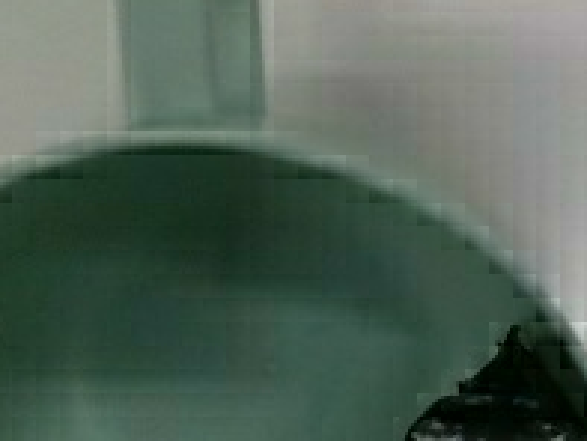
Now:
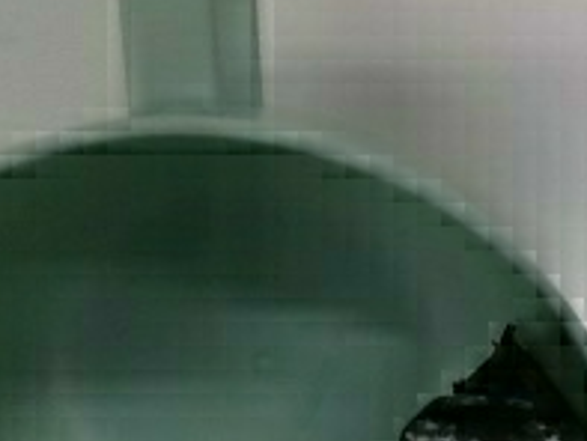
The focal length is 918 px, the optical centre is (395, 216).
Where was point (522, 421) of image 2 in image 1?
on the gripper
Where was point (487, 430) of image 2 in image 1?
on the gripper
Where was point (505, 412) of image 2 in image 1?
on the gripper
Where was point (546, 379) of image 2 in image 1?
on the gripper
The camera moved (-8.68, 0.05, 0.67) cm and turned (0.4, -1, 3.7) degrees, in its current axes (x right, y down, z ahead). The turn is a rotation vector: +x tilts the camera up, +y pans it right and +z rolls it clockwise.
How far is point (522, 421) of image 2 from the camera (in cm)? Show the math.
Match in image 1: it moves with the camera, so can't triangulate
Depth ≈ 12.8 cm
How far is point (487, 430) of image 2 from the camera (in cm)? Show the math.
Match in image 1: it moves with the camera, so can't triangulate
Depth ≈ 12.4 cm
